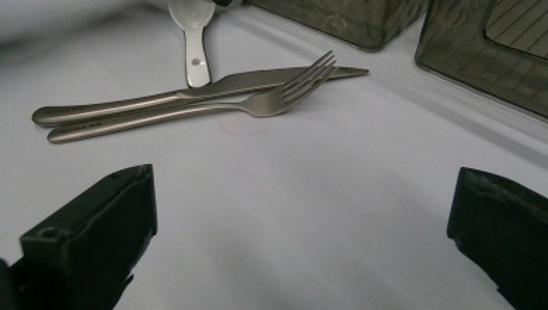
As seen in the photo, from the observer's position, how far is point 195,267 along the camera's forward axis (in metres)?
0.136

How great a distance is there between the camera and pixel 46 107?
21.1 cm

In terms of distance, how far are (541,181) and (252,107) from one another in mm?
152

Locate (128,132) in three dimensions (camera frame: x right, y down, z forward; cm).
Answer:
(-9.4, -1.4, 19.4)

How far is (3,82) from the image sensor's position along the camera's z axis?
0.814ft

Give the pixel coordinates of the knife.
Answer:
(205, 91)

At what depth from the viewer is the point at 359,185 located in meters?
0.152

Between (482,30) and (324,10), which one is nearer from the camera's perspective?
(482,30)

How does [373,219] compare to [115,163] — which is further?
[115,163]

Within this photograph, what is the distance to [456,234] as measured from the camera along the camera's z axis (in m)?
0.081

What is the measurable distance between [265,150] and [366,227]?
6.8cm

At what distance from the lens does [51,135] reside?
0.196 meters

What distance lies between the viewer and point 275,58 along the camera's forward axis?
22.5 centimetres

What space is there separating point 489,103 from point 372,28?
8.5cm

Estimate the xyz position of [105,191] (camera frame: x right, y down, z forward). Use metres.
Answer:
(-0.037, 0.008, 0.066)

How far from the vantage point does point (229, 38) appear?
249 mm

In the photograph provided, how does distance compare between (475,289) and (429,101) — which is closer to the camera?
(475,289)

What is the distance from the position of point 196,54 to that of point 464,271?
0.221 m
